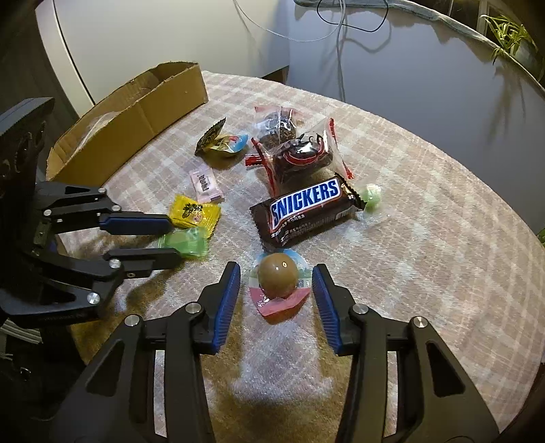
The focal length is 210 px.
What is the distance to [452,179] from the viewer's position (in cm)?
16.2

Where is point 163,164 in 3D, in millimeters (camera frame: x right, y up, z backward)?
(-122, 57, -205)

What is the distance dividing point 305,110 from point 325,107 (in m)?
0.026

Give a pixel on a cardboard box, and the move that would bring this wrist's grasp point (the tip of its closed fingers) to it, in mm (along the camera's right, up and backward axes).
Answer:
[136,116], offset (-166, 156, -63)

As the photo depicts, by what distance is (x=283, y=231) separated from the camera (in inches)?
5.38

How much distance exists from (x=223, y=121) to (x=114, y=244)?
155 millimetres

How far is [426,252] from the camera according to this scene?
131 mm

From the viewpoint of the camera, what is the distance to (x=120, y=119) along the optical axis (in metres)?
0.175

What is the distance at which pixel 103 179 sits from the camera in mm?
197

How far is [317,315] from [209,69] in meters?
0.574

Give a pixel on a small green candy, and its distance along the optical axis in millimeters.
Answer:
[371,196], 148 millimeters

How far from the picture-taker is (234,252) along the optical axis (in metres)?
0.147

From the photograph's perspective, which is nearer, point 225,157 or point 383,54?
point 225,157

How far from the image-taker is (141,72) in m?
0.300

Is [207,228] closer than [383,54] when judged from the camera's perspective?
Yes

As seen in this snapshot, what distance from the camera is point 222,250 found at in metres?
0.148

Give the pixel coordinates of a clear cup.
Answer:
(278, 277)

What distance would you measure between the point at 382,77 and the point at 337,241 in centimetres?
58.8

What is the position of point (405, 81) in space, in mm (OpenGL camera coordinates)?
(367, 376, -412)
